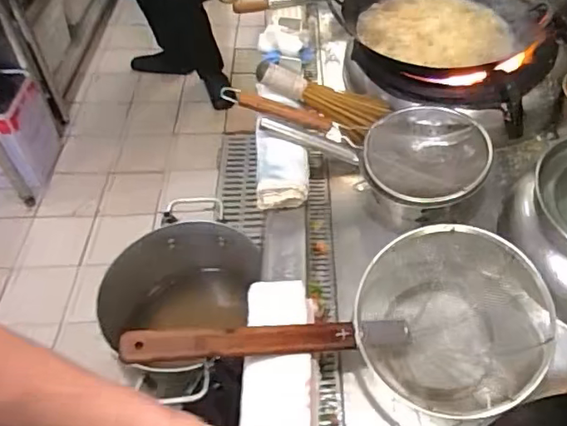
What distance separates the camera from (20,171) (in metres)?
1.964

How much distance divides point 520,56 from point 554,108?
0.448 feet

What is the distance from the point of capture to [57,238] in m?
1.953

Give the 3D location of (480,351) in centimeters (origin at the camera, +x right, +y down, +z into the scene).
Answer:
(30.6, 21.2, 83.6)

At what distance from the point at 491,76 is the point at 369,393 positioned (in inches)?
27.04

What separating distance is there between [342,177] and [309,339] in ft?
1.266

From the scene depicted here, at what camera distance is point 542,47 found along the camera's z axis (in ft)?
3.522

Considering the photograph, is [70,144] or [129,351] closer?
[129,351]

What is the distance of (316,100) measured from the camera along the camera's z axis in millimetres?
1091

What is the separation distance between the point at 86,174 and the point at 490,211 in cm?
153.2

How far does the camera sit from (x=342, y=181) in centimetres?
109.2

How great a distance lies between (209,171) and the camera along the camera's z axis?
207.9 cm

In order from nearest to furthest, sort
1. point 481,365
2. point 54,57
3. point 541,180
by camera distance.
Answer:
point 481,365 → point 541,180 → point 54,57

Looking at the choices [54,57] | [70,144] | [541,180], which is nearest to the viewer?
[541,180]

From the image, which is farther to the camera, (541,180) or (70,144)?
(70,144)

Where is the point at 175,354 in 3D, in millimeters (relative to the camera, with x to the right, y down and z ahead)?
(-132, 174, 752)

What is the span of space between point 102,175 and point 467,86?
1.434m

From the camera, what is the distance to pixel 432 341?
86.3 cm

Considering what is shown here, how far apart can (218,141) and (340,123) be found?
115.5cm

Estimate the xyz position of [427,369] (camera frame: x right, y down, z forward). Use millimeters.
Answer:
(222, 234, 837)

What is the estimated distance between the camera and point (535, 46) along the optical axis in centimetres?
103.6

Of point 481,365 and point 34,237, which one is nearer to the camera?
point 481,365

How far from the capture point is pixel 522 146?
3.642 ft
